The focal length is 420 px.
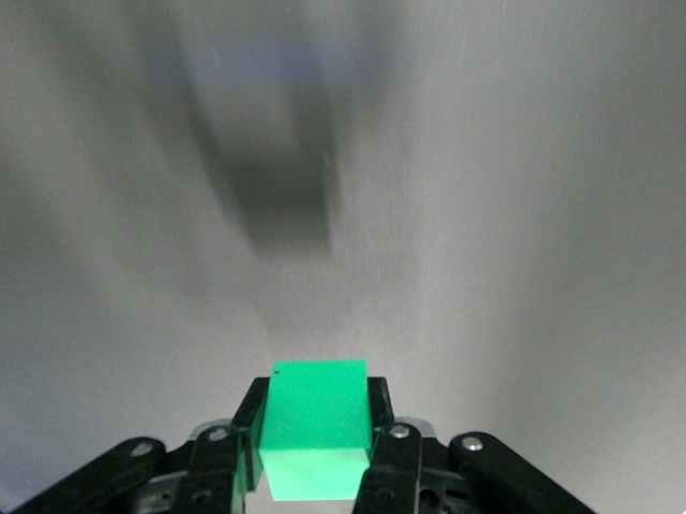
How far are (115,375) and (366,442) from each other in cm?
20.0

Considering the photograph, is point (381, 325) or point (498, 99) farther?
point (381, 325)

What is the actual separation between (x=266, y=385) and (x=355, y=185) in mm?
90

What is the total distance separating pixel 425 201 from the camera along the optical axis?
7.30 inches

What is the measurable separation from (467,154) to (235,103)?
0.095 meters

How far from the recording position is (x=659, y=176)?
17.8cm

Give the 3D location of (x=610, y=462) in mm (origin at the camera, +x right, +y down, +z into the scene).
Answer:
(210, 162, 322)

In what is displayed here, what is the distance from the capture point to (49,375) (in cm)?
25.8

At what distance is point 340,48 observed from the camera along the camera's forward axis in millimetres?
149

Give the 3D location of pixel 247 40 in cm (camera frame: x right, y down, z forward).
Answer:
(-3.4, -7.7, 14.7)

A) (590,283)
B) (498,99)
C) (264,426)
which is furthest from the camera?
(590,283)

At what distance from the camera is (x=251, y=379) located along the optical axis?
10.23 inches

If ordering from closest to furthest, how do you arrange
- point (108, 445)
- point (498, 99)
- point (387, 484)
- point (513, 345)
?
point (387, 484)
point (498, 99)
point (513, 345)
point (108, 445)

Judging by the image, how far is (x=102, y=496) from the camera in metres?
0.093

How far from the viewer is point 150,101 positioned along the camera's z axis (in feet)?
0.524

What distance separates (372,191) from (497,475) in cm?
12.0

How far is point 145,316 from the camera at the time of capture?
0.747 feet

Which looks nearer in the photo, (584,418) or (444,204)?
(444,204)

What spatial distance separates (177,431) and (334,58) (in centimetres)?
27.0

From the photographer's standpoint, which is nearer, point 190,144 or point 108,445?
point 190,144

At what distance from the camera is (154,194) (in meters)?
0.183

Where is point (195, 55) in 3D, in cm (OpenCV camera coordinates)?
(-5.3, -7.3, 15.0)

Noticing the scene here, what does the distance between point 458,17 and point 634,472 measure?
14.76 inches
